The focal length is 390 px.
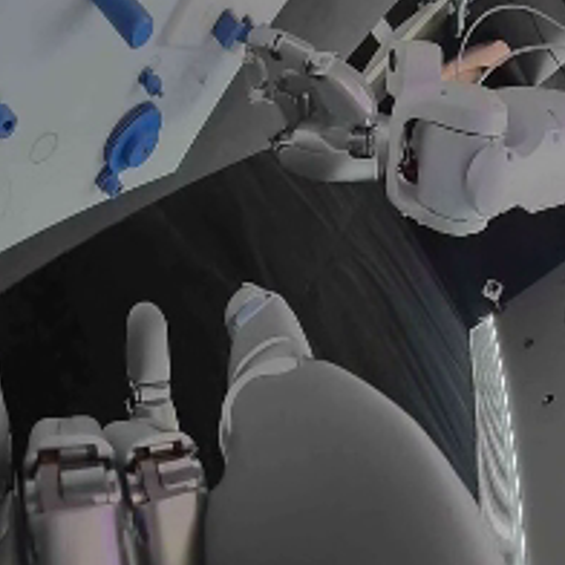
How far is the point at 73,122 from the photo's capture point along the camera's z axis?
24.1cm

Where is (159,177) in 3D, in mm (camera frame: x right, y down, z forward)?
(-154, -112, 486)

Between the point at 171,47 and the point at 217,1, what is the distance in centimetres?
4.7

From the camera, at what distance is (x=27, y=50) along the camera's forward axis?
15.5 cm

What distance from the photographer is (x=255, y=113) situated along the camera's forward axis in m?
0.625

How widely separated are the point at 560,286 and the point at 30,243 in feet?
13.610

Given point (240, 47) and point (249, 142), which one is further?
point (249, 142)

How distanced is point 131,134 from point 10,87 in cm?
14.8

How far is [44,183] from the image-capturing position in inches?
10.17

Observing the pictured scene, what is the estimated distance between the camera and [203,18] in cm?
28.6

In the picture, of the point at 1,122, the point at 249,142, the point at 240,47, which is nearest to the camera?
the point at 1,122

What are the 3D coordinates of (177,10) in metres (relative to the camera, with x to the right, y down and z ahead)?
(-0.070, -0.158, 0.253)

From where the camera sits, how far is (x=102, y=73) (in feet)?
0.753

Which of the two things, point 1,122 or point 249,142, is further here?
point 249,142

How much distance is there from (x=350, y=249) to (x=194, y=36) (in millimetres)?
1921

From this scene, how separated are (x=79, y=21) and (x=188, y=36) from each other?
0.128 meters

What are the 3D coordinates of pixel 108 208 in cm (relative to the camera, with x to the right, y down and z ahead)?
(-18.9, -7.0, 40.6)

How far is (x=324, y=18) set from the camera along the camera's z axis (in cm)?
54.0

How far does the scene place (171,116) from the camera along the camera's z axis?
37.7 cm

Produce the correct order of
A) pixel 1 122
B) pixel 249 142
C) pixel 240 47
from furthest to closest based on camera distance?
pixel 249 142
pixel 240 47
pixel 1 122

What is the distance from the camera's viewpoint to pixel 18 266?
1.004ft

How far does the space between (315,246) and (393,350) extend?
725 mm
